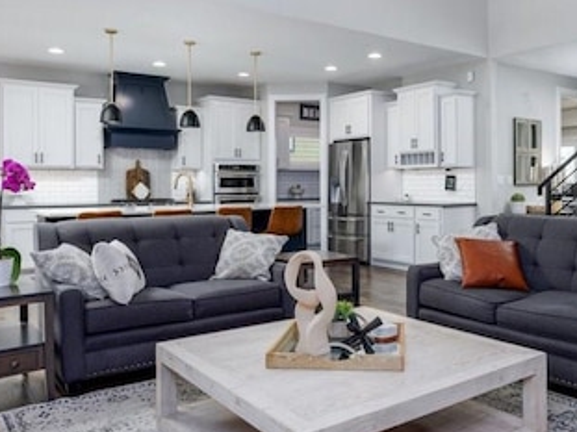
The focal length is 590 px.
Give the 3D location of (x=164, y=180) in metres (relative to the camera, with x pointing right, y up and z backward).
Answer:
(-1.75, 0.53, -8.79)

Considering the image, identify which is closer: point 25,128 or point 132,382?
point 132,382

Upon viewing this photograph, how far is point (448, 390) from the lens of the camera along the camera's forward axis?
81.6 inches

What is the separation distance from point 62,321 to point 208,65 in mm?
5035

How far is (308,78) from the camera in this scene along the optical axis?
8.26 m

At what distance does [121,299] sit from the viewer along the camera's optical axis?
3.43 meters

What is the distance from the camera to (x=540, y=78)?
7.34 meters

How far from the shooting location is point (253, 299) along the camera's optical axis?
153 inches

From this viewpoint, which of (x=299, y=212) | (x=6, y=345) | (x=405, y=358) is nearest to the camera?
(x=405, y=358)

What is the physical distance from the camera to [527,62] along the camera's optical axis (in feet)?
22.3

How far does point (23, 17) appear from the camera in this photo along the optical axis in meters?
5.54

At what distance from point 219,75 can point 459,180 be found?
3.61 m

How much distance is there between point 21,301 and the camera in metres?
3.19

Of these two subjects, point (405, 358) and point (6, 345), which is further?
point (6, 345)

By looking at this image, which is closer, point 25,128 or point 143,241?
point 143,241

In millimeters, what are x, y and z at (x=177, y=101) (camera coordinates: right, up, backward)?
(-1606, 1716, -8911)

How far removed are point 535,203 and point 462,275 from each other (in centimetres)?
434

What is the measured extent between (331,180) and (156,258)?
4761mm

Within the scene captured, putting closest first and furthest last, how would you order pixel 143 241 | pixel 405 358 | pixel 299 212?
pixel 405 358
pixel 143 241
pixel 299 212

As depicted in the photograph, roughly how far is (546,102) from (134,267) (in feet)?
19.7

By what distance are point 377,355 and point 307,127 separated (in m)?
7.05

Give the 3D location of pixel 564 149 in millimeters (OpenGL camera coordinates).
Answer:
(4278, 1033, -8609)

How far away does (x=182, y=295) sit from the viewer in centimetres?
365
